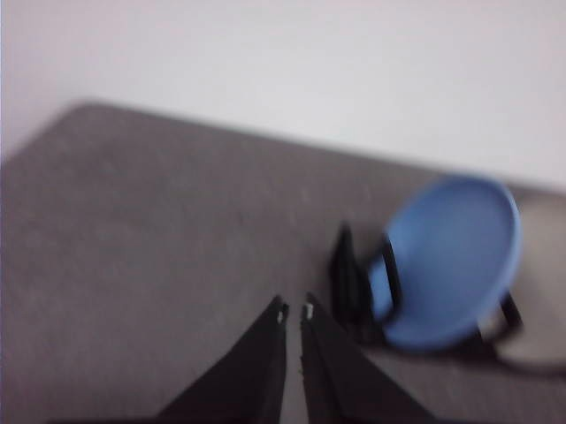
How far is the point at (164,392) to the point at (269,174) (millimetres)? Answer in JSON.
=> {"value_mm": 408}
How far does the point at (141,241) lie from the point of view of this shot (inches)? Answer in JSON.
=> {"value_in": 20.2}
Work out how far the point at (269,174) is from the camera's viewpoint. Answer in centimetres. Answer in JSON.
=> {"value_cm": 69.6}
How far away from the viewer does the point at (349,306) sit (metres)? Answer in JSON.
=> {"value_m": 0.396}
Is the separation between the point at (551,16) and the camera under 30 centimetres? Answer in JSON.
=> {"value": false}
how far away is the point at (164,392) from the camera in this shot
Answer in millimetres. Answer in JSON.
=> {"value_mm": 368}
